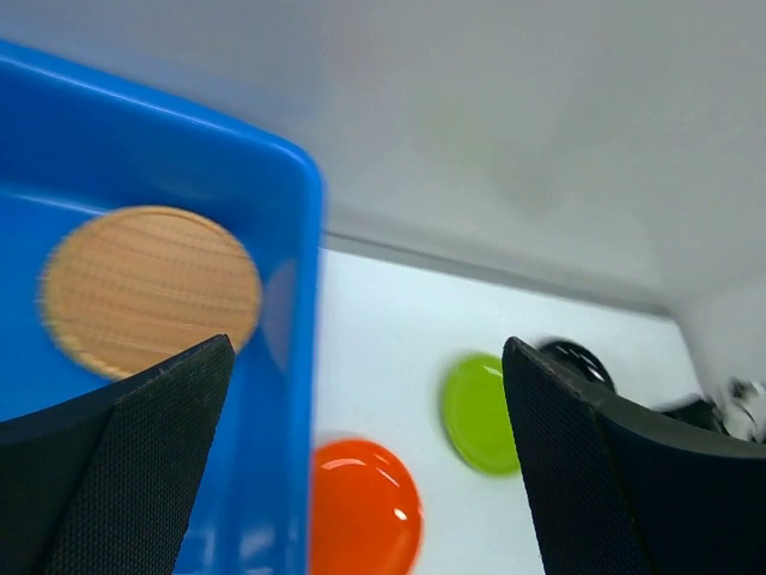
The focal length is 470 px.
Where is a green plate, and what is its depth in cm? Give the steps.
Location: (474, 412)
Opposite edges: (465, 357), (486, 473)
Size in pixels = √((486 - 465)² + (473 - 357)²) = 118 px
Actual size ≈ 13.9 cm
Distance from the camera = focal length · actual size / size in pixels = 470 · 13.9 / 118 = 55.4 cm
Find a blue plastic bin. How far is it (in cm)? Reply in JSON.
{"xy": [93, 143], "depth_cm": 39.7}
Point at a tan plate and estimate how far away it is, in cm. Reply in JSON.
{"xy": [147, 280], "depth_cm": 44.5}
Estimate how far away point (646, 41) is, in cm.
37.5
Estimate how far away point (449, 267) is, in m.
0.67
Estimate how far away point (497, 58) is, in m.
0.38
